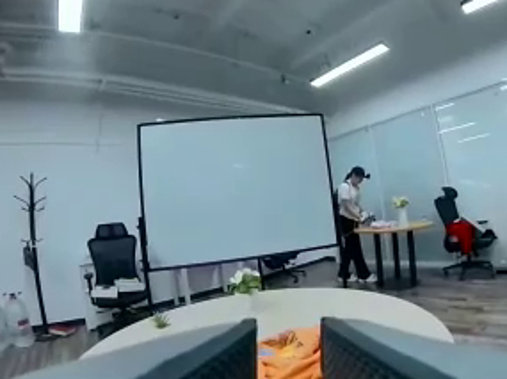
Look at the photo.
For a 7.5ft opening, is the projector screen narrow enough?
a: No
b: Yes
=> b
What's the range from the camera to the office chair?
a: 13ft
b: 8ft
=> b
